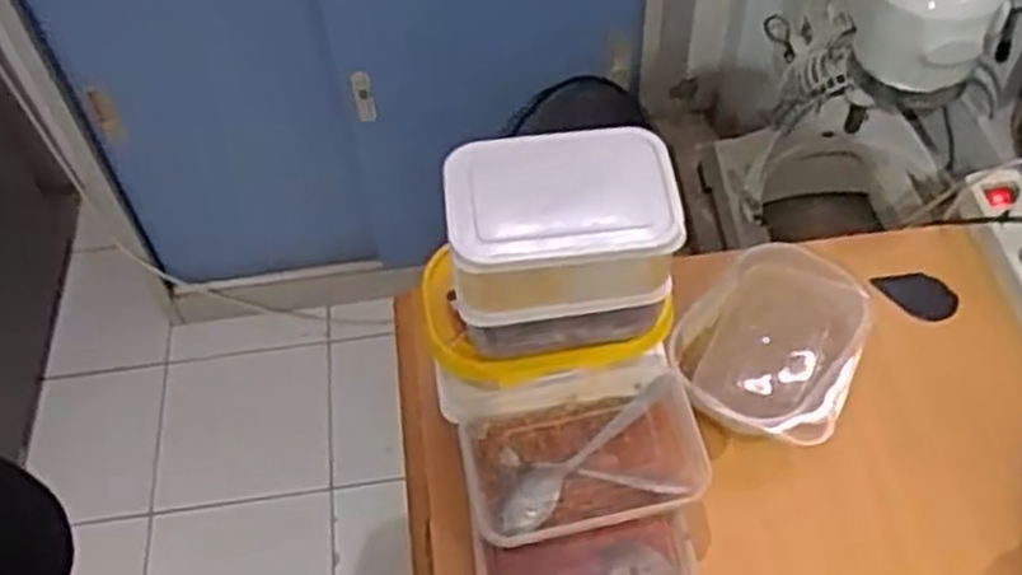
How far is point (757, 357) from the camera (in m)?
0.845
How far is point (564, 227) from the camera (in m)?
0.649
